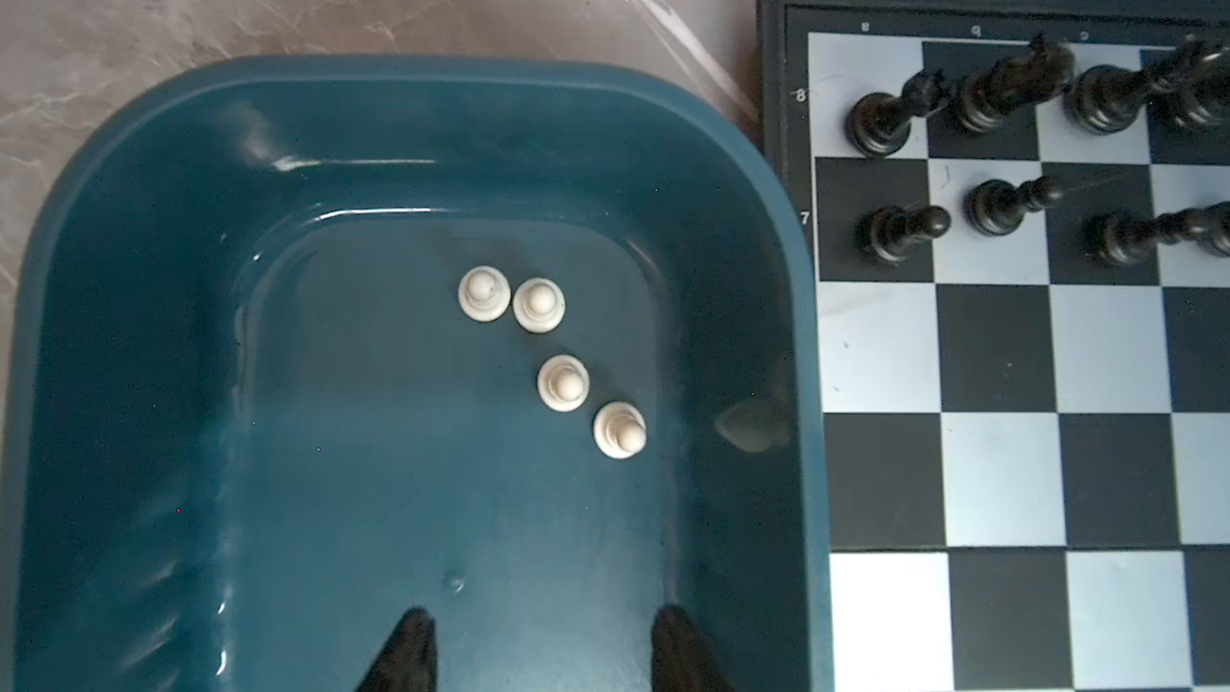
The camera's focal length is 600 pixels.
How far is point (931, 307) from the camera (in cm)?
17.6
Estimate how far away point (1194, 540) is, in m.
0.174
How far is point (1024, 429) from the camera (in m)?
0.174
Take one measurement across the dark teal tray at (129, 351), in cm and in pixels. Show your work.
Actual size ~ 16.5 cm
Opposite edges: (3, 450), (823, 450)
Size in the image = 823 - 3 = 820 px
